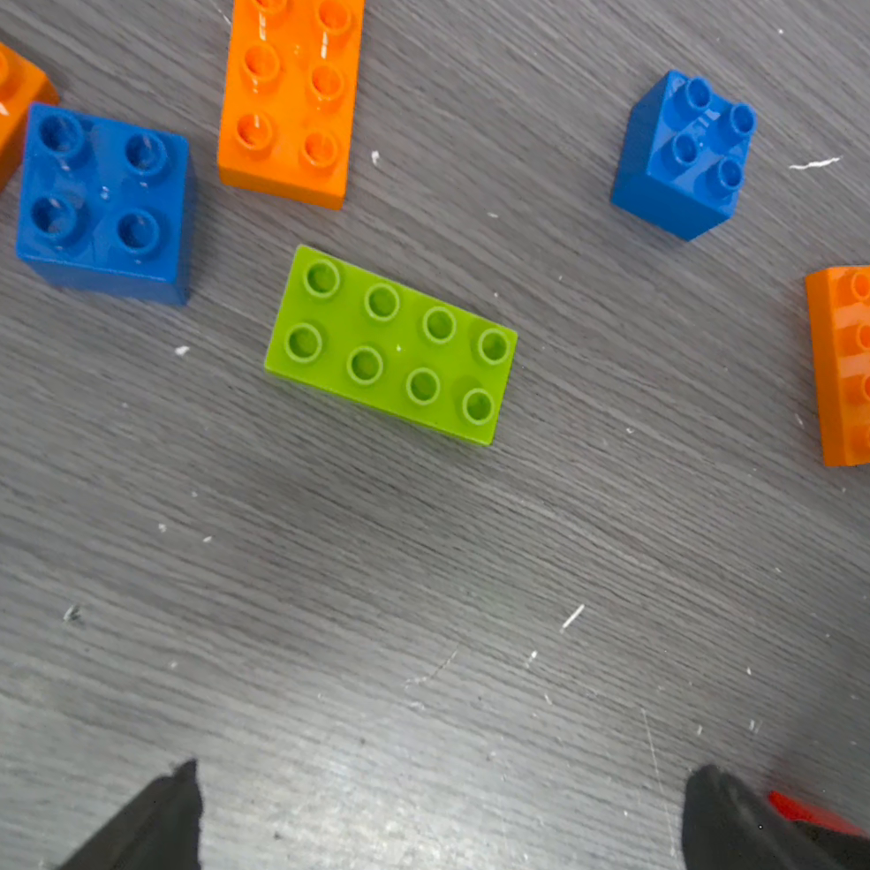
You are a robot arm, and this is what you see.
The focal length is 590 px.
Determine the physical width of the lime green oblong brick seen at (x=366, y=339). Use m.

0.03 metres.

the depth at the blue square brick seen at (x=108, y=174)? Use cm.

13 centimetres.

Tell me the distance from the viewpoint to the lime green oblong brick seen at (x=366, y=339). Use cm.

15 centimetres.

